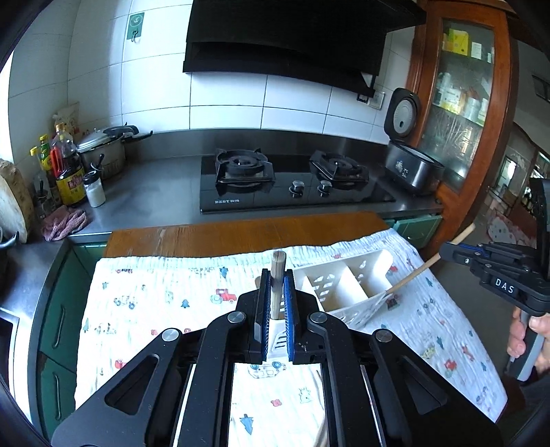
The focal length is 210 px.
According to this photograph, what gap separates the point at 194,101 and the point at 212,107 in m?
0.088

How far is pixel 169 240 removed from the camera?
1.451 feet

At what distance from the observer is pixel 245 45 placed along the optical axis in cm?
62.3

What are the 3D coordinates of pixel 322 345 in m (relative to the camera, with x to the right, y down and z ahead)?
(0.016, 0.043, 0.064)

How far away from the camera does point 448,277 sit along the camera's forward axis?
1.503m

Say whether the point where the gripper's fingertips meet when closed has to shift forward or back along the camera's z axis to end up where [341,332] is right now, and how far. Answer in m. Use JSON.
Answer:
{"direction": "back", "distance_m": 0.067}

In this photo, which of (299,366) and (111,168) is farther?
(111,168)

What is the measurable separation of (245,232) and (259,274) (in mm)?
132

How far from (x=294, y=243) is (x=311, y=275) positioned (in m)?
0.238

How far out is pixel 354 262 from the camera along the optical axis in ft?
0.893

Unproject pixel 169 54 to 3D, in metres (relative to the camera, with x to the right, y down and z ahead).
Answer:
(-0.448, -0.695, 0.585)

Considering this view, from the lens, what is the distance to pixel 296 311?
79 millimetres

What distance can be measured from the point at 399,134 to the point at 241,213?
3.169ft

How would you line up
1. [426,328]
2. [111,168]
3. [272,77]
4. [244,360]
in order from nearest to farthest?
[244,360] → [426,328] → [111,168] → [272,77]

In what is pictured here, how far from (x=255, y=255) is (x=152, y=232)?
0.863 ft

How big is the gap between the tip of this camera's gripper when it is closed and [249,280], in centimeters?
27.2

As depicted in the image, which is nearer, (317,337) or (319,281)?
(317,337)

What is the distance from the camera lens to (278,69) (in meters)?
0.724

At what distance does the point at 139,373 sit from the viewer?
0.042m

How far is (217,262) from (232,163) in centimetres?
43.4

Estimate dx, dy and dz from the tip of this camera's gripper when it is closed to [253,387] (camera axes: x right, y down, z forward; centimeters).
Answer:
(-3.3, 19.5, 9.7)

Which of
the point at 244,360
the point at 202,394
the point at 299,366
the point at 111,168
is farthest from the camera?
the point at 111,168

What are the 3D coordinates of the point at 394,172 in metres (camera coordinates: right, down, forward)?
(0.582, -0.247, 0.918)

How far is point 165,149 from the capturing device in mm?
817

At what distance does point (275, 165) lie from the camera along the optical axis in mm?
886

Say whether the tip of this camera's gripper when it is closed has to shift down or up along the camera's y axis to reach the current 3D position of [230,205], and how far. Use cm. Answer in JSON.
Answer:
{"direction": "up", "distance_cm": 8.4}

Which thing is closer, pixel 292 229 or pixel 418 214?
pixel 292 229
